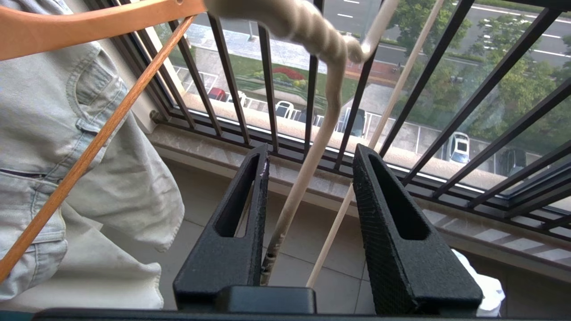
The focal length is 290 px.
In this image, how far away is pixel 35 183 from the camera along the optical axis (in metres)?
0.382

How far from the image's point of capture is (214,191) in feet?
3.969

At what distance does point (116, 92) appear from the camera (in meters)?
0.438

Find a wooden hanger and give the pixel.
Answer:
(89,22)

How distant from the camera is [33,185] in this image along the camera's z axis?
14.96 inches

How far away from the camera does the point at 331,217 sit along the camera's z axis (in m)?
1.158

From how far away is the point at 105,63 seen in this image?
1.403 feet
